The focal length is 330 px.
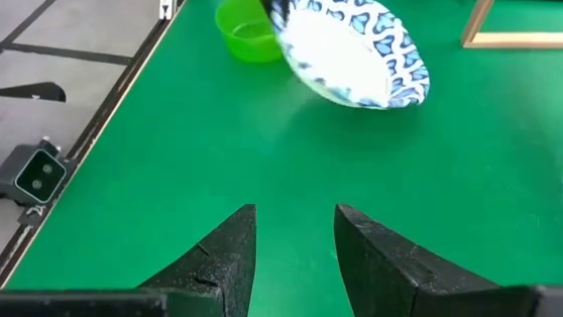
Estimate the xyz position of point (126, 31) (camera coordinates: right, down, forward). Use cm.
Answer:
(-99.9, -81.5, 210.2)

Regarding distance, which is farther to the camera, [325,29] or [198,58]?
[198,58]

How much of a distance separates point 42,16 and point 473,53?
2.800m

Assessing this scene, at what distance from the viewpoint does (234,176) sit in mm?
341

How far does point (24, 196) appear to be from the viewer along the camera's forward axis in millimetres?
300

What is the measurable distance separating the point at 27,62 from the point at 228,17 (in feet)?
7.042

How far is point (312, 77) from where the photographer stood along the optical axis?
0.886 feet

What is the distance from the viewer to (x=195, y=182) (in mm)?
339

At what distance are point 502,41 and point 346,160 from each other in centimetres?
28.2

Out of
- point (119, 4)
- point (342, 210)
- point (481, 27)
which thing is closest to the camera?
point (342, 210)

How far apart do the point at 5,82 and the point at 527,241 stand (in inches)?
97.15

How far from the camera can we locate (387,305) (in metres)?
0.072

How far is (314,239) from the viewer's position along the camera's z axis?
297 millimetres

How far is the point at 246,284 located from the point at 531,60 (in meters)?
0.495

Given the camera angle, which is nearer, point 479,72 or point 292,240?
point 292,240

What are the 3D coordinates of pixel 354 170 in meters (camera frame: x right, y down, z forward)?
(0.074, 0.012, 0.339)

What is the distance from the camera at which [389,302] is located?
0.071 metres

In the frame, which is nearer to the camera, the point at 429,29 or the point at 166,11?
the point at 429,29

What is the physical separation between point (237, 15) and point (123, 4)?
2276 mm

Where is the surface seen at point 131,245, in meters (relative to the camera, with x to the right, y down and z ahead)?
(-0.140, 0.082, 0.301)

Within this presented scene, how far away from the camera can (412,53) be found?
354 millimetres

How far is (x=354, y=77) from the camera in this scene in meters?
0.337

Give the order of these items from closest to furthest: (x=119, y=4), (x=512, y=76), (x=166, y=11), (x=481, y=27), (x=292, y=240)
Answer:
(x=292, y=240) → (x=512, y=76) → (x=481, y=27) → (x=166, y=11) → (x=119, y=4)
